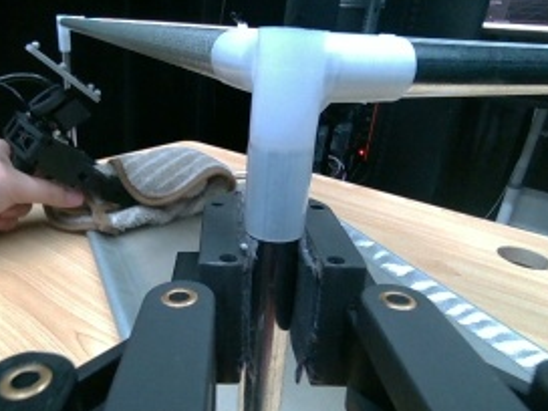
d_depth(the spot at (x=526, y=244), the spot at (x=111, y=208)) (millimeters) = 88
proximity winner the spot at (x=262, y=238) vs the spot at (x=172, y=178) = spot at (x=262, y=238)
3D dist the spot at (x=520, y=148) to the spot at (x=262, y=238) (millimeters) = 1909
range the spot at (x=172, y=178) to the spot at (x=111, y=208) (millimeters) = 72
the spot at (x=297, y=323) to the spot at (x=526, y=244) straight line (millimeters) = 507
depth of the spot at (x=488, y=127) (millimeters) = 1804
the spot at (x=297, y=323) depth (from camera) (millimeters) = 88
